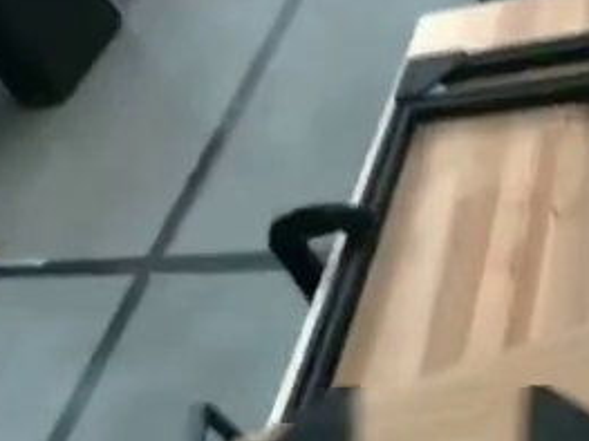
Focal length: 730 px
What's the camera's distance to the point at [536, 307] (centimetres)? 49.4
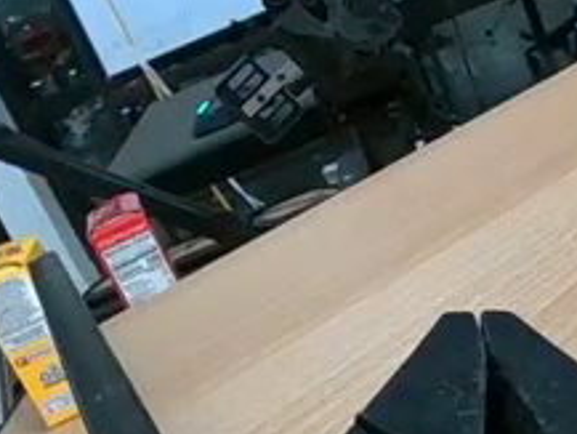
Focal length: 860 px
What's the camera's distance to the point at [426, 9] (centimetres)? 111.5
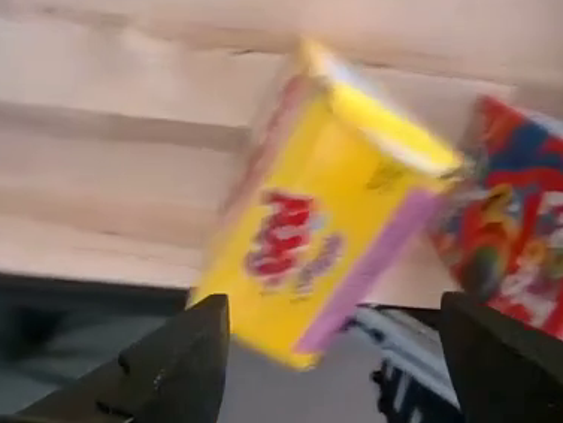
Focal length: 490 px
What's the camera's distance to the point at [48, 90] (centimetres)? 22.8
